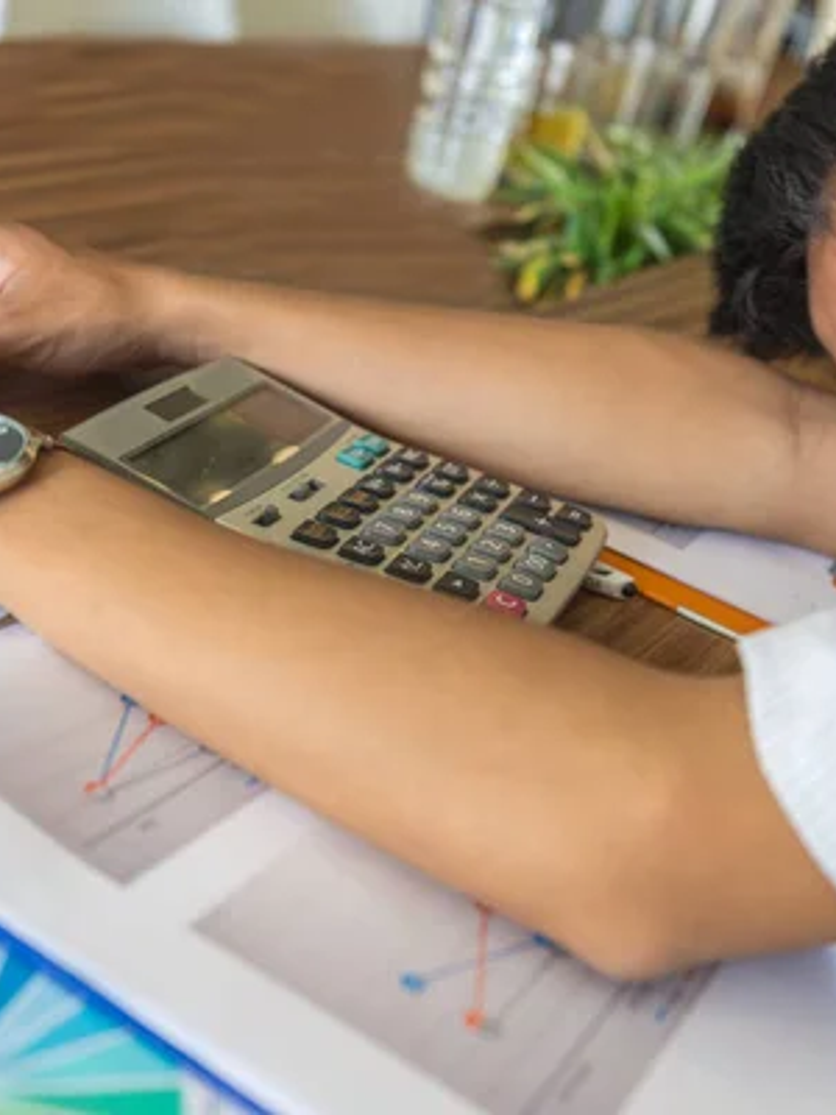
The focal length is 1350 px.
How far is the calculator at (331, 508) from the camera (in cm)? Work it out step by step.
Endpoints: (122, 401), (576, 594)
Actual span ≈ 23.3 cm
Span in the image = √((576 − 122)² + (594 − 401)²) = 493 px
Depth = focal length × actual span / span in the image = 1350 × 23.3 / 493 = 63.8 cm
